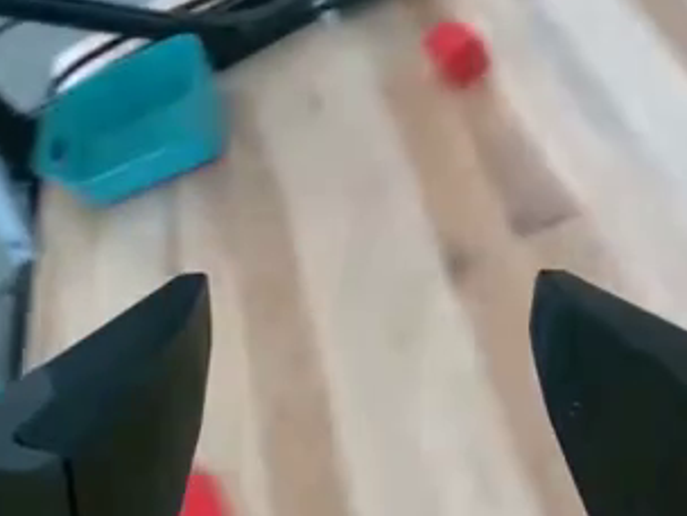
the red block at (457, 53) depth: 489 millimeters
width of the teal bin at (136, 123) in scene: 175 millimeters
